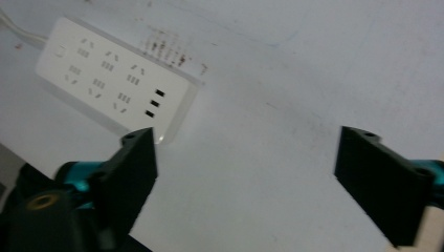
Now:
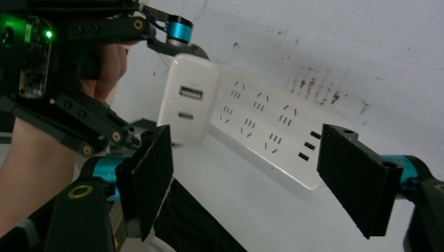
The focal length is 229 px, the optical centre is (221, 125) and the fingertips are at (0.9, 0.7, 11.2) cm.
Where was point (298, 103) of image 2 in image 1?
[146, 63]
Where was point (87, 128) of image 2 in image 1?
out of view
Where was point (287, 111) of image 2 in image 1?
[135, 71]
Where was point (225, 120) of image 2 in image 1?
[72, 81]
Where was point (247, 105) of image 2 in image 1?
[96, 65]
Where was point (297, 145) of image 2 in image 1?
[144, 103]
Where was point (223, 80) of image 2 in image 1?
[69, 36]
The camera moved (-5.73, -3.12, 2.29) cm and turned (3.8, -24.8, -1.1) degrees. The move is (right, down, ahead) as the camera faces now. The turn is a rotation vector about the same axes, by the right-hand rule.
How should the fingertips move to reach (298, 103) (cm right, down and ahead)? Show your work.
In image 1: (146, 63)
Lens distortion: small
With the camera's turn undone = (146, 63) rotated by (-3.8, 24.8, 1.1) degrees = (249, 81)
Parallax in x = 249 - 298 = -49 px
Pixels from centre = 249 - 221 = 28 px
Depth = (focal length × move right - pixels from centre × move ahead) / parallax = (229 × (-5.73) - 28 × 2.29) / (-49) = (-1312.17 - 64.12) / (-49) = -1376.29 / (-49) = 28.1 cm
Right of the camera = (x - centre x) × depth / focal length = (298 - 221) × 28.1 / 229 = 9.4 cm
Down from the camera = (y - centre y) × depth / focal length = (103 - 125) × 28.1 / 229 = -2.7 cm
From the fingertips = (right, down, depth) - fingertips = (9.4, -2.7, 28.1) - (0.9, 0.7, 11.2) = (8.5, -3.4, 16.9) cm
If I closed now, would that point be between the fingertips? no
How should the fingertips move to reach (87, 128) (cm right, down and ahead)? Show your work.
In image 1: out of view, so can't triangulate
Depth ≈ 15.7 cm
Right of the camera = (x - centre x) × depth / focal length = (87 - 221) × 15.7 / 229 = -9.2 cm
Down from the camera = (y - centre y) × depth / focal length = (128 - 125) × 15.7 / 229 = 0.2 cm
From the fingertips = (right, down, depth) - fingertips = (-9.2, 0.2, 15.7) - (0.9, 0.7, 11.2) = (-10.1, -0.5, 4.5) cm
If I closed now, would that point be between the fingertips? no
